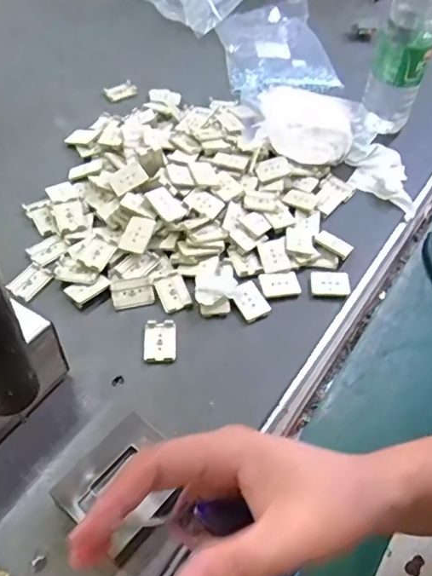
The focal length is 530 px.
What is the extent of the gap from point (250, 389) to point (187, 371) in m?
0.06

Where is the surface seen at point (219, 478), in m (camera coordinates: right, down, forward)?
(0.002, 0.085, 0.236)

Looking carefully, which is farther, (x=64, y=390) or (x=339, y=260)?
(x=339, y=260)

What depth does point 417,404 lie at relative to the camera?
1.559ft

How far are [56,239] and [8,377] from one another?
0.27 meters

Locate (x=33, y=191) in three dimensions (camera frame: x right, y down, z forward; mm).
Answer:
(-193, -103, 563)

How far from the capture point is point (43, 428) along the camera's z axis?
1.382ft

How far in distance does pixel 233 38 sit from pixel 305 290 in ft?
1.47

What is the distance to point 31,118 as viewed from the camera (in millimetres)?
645

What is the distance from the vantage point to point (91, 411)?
43.2cm

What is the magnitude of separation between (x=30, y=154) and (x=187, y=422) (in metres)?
0.36

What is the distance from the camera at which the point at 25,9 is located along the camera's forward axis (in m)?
0.80

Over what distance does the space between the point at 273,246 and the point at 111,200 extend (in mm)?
174

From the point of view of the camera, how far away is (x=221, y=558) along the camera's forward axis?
8.06 inches

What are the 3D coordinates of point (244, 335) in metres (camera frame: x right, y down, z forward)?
(0.027, 0.043, 0.480)

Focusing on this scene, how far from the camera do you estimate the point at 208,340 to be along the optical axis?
18.58 inches

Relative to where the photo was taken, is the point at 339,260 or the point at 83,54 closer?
the point at 339,260

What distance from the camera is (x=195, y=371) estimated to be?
1.492ft

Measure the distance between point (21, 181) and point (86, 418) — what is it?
0.28 m

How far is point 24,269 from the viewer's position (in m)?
0.51

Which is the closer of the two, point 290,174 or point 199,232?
point 199,232

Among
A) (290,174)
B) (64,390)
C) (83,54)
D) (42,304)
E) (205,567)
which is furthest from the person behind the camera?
(83,54)

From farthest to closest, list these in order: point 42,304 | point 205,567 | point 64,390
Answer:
1. point 42,304
2. point 64,390
3. point 205,567
